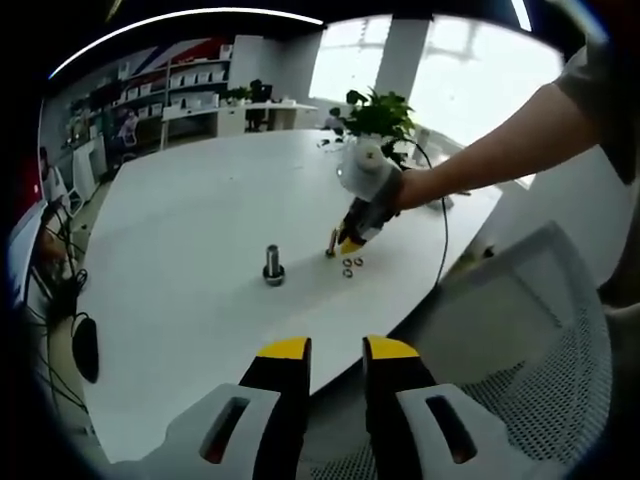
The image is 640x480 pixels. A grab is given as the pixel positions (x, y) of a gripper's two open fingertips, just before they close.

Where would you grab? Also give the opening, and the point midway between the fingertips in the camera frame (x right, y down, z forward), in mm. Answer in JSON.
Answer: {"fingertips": [[260, 264], [285, 263]], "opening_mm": 39, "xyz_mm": [-92, 30, 314]}

